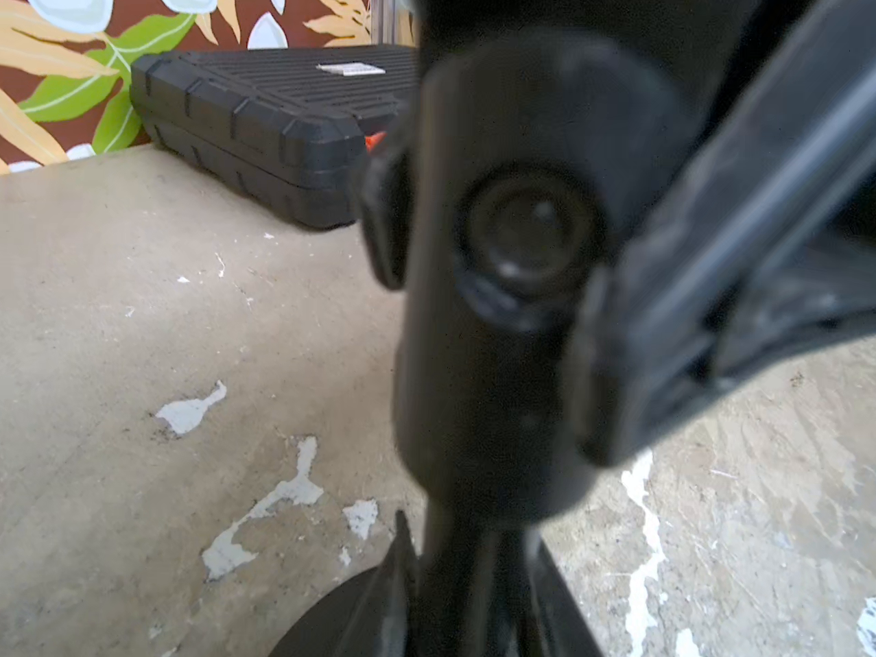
- forward distance from the jaw tips along the gripper's pointing direction to the black case at pixel (271, 121): 11.4 inches
- hand-cam up/down offset from the tool axis to the black case at pixel (271, 121): 1.8 inches up
- the black case at pixel (271, 121) L/R of the jaws: left
